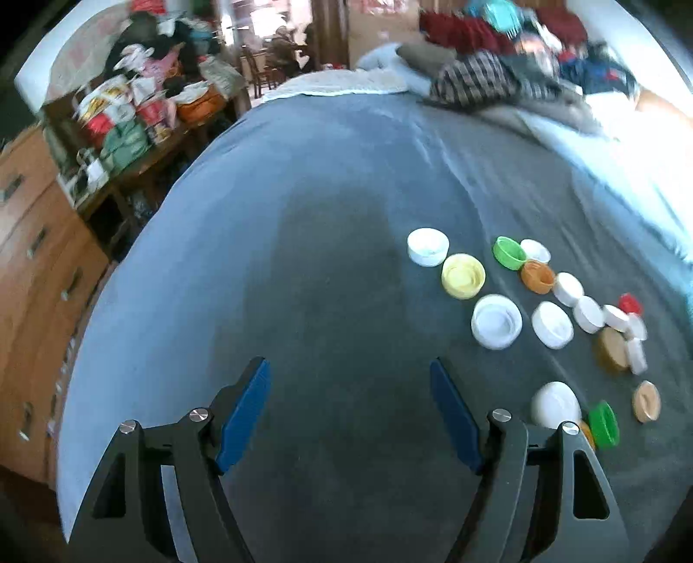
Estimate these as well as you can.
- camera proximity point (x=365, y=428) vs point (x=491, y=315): Point (x=365, y=428)
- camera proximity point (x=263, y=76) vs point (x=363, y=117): Point (x=363, y=117)
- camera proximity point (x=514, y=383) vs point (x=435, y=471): Point (x=435, y=471)
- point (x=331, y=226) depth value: 8 inches
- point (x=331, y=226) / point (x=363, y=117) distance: 13 inches
